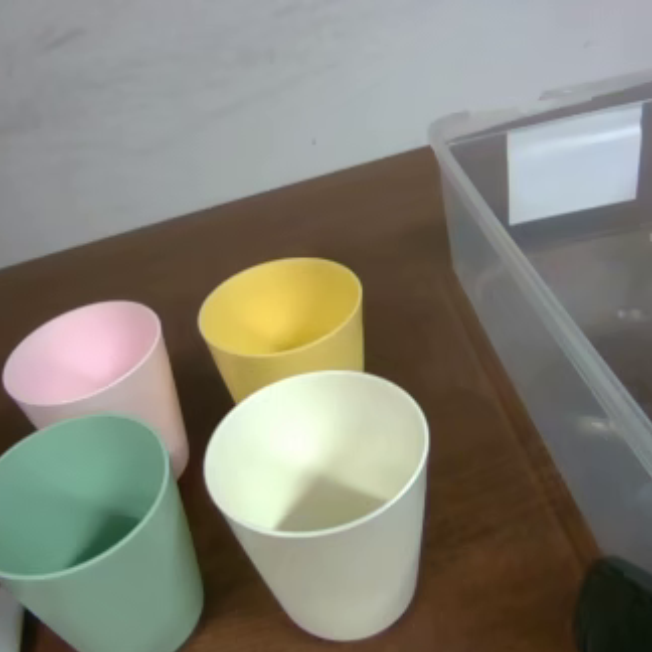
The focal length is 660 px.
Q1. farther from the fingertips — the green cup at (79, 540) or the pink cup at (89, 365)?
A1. The pink cup.

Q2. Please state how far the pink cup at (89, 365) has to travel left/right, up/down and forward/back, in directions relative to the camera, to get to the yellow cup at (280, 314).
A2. Right 99 millimeters, up 26 millimeters, back 4 millimeters.

